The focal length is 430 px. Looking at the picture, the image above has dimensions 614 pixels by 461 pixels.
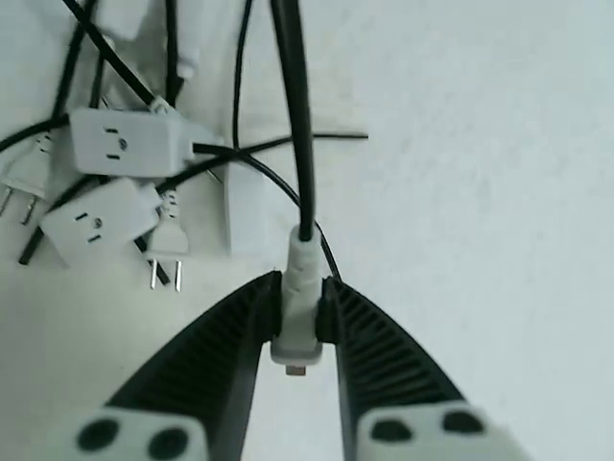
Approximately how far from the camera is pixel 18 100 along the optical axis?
23.3 cm

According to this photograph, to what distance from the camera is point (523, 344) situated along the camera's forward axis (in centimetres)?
27.4

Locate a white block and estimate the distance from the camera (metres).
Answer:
(247, 206), 0.250 metres

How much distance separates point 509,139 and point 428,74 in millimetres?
66

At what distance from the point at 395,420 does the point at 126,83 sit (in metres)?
0.22

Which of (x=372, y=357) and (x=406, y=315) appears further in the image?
(x=406, y=315)

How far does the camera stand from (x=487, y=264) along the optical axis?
0.27 metres

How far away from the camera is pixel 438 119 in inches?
10.61

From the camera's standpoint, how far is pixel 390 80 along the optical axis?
0.870 ft

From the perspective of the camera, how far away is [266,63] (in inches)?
10.01

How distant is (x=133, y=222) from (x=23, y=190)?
0.208ft

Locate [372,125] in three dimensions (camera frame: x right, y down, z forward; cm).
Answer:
(4.3, -6.0, 26.3)

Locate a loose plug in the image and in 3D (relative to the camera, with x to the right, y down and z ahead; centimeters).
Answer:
[165, 240], at (-7.6, 0.9, 24.3)

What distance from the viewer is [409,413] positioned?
0.255ft

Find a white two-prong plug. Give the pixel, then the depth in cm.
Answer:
(297, 322), 12.6 cm

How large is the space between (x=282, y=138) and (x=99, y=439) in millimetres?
201

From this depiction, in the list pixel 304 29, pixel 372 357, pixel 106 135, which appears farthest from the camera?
pixel 304 29

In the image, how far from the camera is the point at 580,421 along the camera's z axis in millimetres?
279

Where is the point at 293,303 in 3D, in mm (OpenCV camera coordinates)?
(-3, 23, 124)

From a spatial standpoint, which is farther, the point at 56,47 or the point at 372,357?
the point at 56,47
